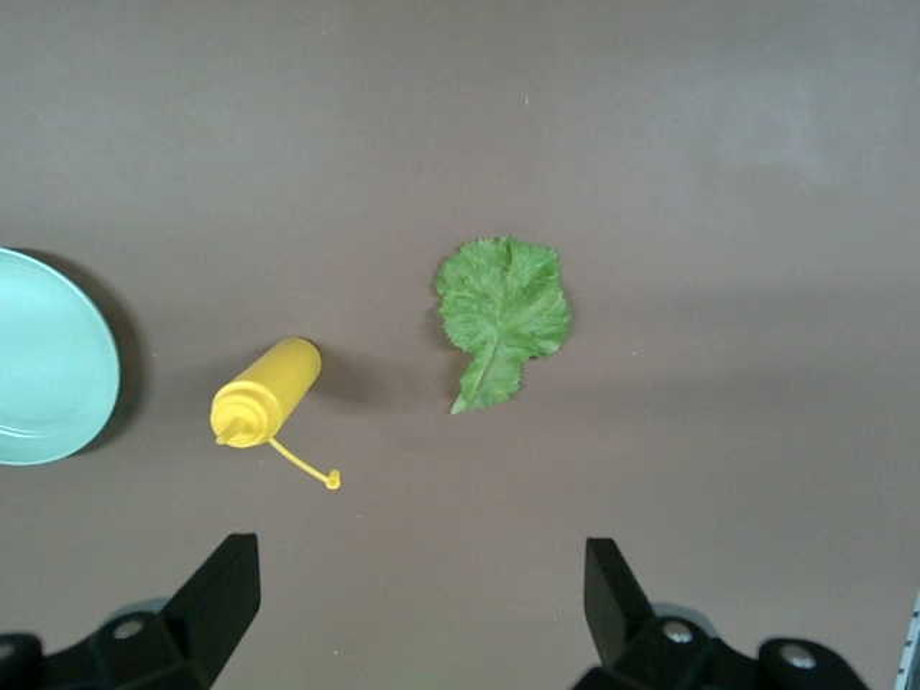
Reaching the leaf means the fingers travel 5.0 cm to the right, 5.4 cm up and 33.9 cm forward.
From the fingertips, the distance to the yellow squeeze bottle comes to 24.3 cm.
